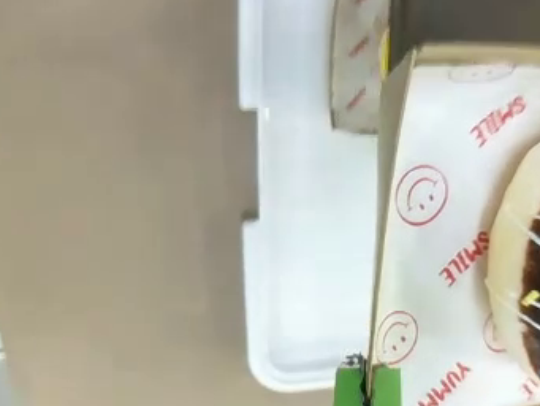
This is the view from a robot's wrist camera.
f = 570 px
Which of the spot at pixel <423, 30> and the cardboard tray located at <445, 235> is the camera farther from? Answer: spot at pixel <423, 30>
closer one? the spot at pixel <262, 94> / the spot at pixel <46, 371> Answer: spot at pixel <262, 94>
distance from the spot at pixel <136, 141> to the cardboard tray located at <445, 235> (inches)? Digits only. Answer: 15.1
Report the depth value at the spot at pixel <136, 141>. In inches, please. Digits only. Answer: 19.4
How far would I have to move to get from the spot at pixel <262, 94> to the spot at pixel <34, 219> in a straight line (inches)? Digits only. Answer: 9.3
